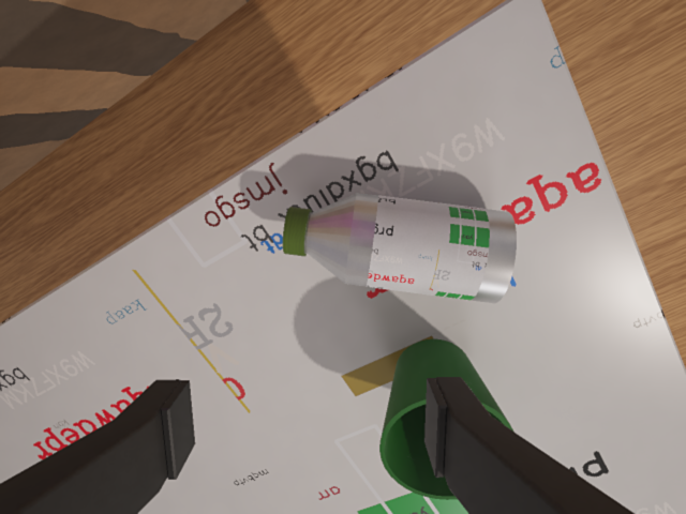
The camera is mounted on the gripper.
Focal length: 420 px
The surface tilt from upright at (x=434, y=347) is 9°.
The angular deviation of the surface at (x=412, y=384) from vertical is 9°.
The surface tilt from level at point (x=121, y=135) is 0°.
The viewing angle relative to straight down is 22°.
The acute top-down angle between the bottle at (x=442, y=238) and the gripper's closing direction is 6°.
